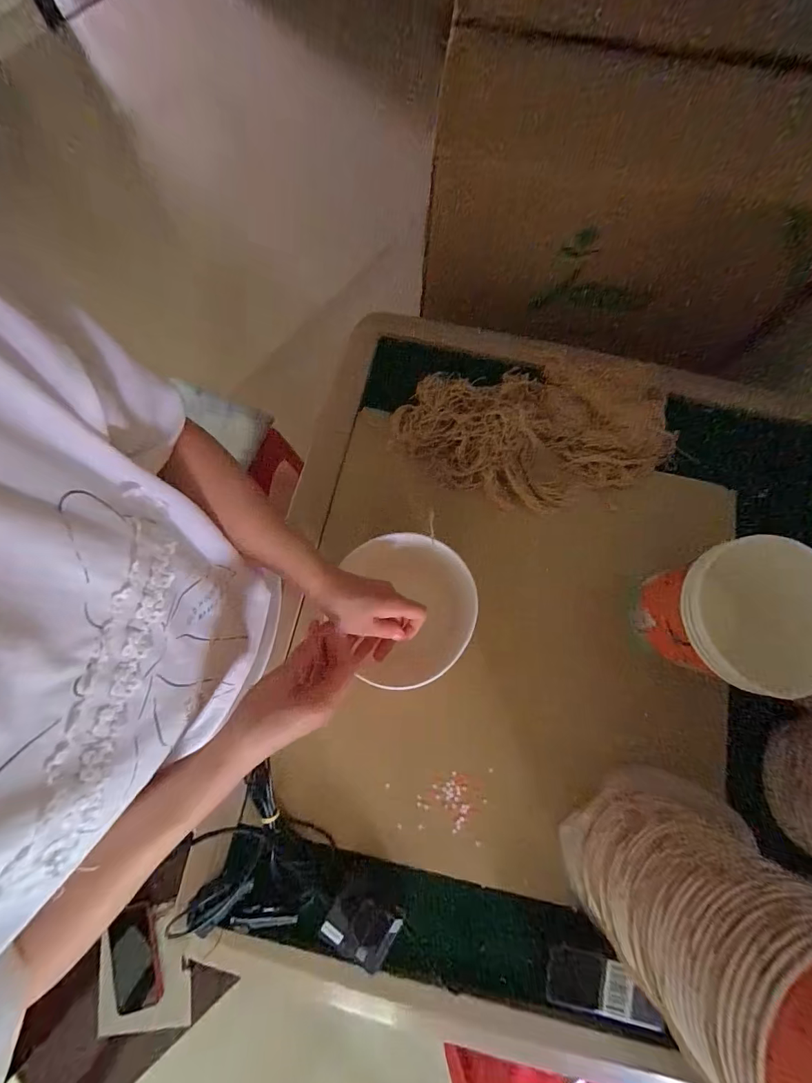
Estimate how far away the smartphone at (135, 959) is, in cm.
72.2
